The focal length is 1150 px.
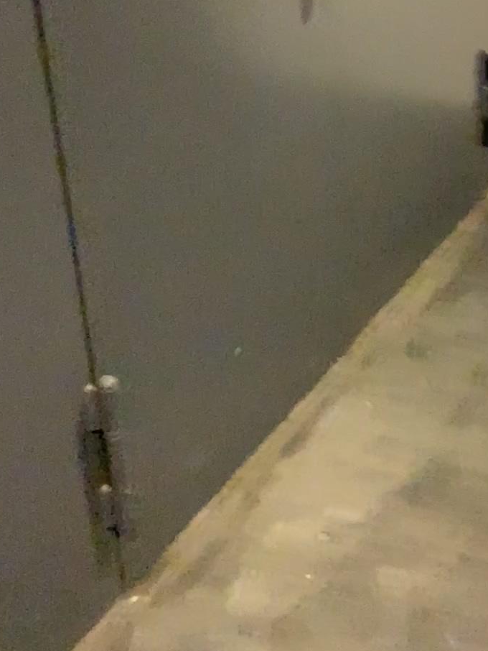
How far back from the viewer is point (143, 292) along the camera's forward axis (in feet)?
6.56

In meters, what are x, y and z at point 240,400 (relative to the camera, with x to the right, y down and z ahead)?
(-0.01, 0.15, 2.40)

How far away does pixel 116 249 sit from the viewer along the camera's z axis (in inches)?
74.7

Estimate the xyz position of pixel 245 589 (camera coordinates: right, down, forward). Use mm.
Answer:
(6, 459, 2108)

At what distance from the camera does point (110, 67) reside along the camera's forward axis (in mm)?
1764

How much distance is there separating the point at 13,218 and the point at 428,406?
3.82 ft

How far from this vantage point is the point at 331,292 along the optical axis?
8.78ft

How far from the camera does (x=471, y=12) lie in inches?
121

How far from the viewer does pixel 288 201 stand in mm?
2390

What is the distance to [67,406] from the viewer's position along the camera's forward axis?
190 cm

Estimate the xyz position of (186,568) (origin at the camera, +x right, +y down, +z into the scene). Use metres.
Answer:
(-0.10, 0.43, 2.16)

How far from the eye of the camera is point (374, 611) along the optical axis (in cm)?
204

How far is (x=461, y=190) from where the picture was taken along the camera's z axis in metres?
3.29
